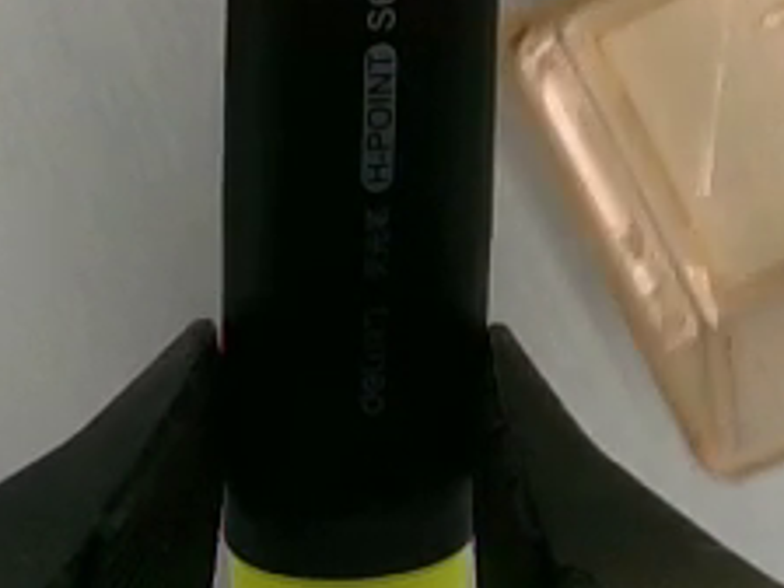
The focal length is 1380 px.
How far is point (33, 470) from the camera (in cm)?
10.2
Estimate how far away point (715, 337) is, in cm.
27.5
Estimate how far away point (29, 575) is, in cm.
8.1
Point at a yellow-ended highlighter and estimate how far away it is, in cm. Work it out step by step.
Position in the image: (358, 57)
Edge pixels: (227, 313), (486, 319)
Size in pixels = √((486 - 227)² + (319 - 313)²) = 259 px
True size ≈ 2.5 cm
Depth = focal length × true size / size in pixels = 1380 × 2.5 / 259 = 13.3 cm
